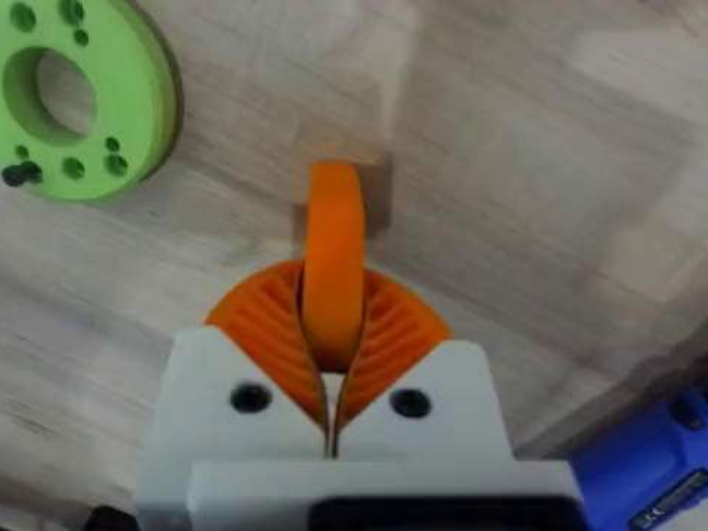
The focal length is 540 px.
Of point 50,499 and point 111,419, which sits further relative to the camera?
point 50,499

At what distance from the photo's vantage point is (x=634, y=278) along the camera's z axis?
10.01 inches

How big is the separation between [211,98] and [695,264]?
22.4 centimetres

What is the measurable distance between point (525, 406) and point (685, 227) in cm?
11.6

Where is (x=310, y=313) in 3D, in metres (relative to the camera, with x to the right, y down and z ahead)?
(-0.013, 0.015, 0.165)

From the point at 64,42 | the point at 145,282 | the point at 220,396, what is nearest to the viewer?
the point at 220,396

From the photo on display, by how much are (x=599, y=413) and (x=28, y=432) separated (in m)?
0.328

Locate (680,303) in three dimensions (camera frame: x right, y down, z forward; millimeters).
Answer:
(151, 17, 260)

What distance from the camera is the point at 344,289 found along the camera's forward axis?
16.7 centimetres

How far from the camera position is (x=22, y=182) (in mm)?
207

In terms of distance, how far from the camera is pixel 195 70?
8.48 inches

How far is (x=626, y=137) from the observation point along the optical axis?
8.84 inches

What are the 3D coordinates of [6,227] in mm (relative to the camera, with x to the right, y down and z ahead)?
(-169, -18, 252)

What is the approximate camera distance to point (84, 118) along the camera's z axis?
0.727ft

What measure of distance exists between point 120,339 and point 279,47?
0.569 ft

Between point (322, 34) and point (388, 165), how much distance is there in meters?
0.060

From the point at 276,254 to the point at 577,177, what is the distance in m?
0.136

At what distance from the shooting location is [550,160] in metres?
0.230

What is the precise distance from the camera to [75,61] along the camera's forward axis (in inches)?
7.66

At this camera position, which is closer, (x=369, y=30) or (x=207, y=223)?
(x=369, y=30)

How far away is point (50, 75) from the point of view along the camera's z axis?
0.699 ft

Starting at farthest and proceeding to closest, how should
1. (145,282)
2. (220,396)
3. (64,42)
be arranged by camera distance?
(145,282), (64,42), (220,396)

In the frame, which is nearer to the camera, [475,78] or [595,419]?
[475,78]
